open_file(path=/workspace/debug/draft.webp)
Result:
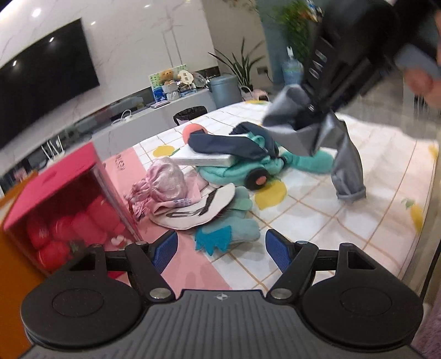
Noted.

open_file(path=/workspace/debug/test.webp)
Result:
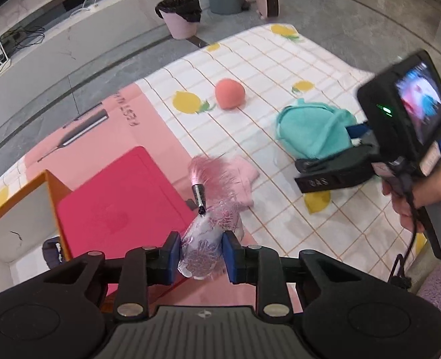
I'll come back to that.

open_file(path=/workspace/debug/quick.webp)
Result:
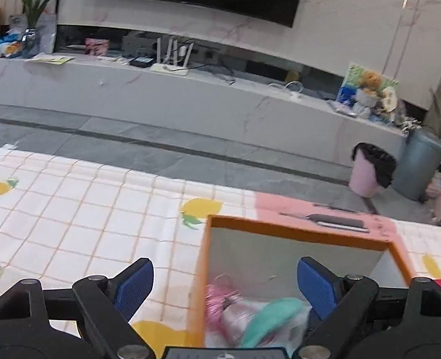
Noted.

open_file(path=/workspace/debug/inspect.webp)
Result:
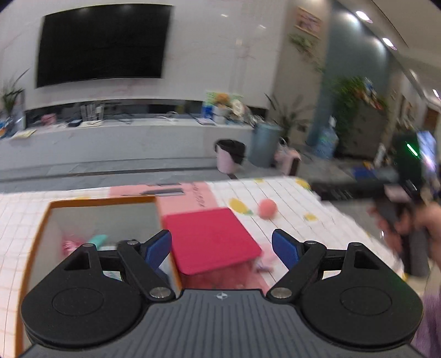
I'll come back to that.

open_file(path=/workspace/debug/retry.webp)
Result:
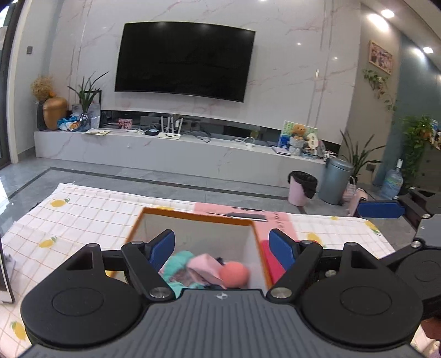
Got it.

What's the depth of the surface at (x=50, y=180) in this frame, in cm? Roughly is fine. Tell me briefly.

131cm, roughly.

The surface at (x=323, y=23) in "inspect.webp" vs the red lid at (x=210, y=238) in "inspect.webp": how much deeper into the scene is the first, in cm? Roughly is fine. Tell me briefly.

By about 151cm.

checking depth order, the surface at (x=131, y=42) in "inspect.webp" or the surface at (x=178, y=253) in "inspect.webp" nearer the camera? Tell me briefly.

It looks like the surface at (x=178, y=253) in "inspect.webp" is nearer.

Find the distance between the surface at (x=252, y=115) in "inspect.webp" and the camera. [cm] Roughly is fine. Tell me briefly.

Roughly 204cm.

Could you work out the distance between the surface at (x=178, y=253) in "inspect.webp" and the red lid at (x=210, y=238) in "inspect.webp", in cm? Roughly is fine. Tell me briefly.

5cm or so.

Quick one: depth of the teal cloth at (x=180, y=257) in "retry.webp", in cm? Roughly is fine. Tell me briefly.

I'd estimate 34cm.

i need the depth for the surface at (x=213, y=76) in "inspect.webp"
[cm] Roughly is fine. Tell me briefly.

Looks like 177cm.

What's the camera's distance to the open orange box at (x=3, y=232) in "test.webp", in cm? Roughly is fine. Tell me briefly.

Roughly 25cm from the viewpoint.

